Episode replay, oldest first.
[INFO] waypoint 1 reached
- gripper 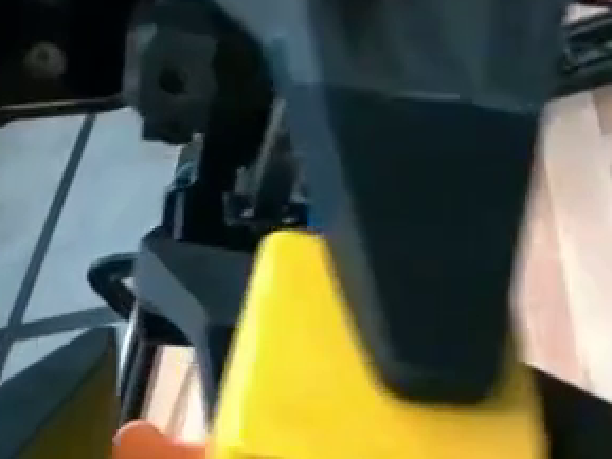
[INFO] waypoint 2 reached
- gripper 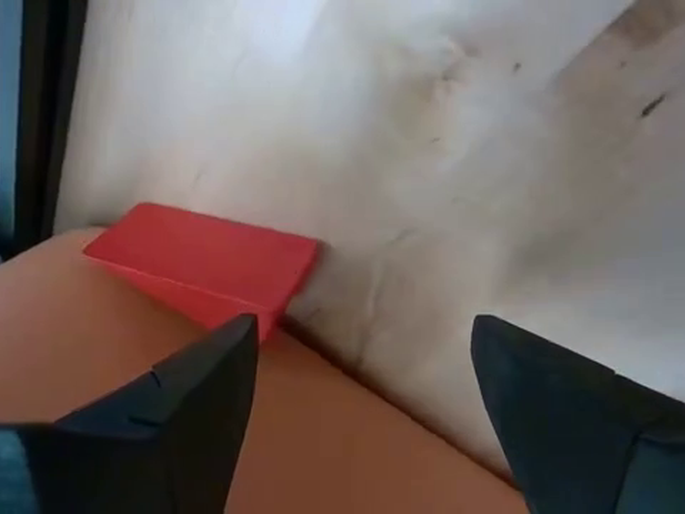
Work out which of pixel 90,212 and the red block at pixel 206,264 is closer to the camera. The red block at pixel 206,264.
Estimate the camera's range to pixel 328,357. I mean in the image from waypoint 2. 17.0 centimetres.
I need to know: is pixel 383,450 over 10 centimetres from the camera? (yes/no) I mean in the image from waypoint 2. Yes.
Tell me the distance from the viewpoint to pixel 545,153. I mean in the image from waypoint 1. 60.2 centimetres.
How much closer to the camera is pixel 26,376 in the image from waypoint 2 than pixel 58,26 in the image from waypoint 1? 4.2 centimetres.
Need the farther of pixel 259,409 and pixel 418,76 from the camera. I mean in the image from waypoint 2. Pixel 259,409.
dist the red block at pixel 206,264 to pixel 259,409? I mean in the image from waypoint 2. 4.4 centimetres.
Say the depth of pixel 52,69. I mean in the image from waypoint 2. 11.9 centimetres.
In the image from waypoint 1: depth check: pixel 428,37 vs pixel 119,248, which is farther Pixel 119,248.
